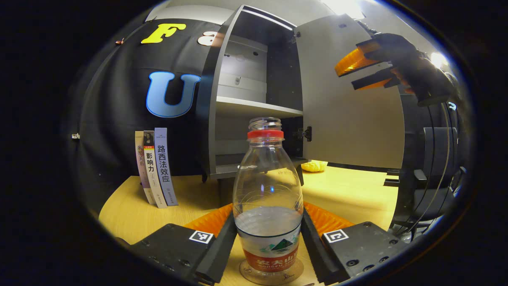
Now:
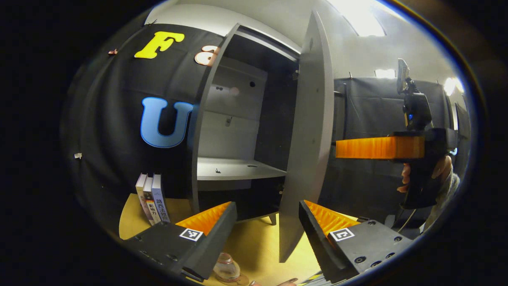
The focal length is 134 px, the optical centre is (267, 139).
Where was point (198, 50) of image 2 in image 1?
[200, 35]
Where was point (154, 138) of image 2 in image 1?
[160, 109]
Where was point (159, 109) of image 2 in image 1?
[166, 81]
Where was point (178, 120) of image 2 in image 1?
[185, 90]
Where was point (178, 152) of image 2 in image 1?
[187, 120]
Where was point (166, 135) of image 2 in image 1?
[173, 104]
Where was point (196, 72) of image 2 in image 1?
[201, 50]
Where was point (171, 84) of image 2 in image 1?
[178, 61]
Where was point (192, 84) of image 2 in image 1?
[198, 59]
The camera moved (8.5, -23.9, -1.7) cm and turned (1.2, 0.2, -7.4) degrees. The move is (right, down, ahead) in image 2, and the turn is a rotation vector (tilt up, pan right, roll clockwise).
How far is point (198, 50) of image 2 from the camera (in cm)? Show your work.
Match in image 1: (200, 35)
Lens distortion: too large to triangulate
Depth by eye ≈ 64.6 cm
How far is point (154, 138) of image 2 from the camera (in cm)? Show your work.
Match in image 1: (160, 109)
Lens distortion: too large to triangulate
Depth by eye ≈ 54.5 cm
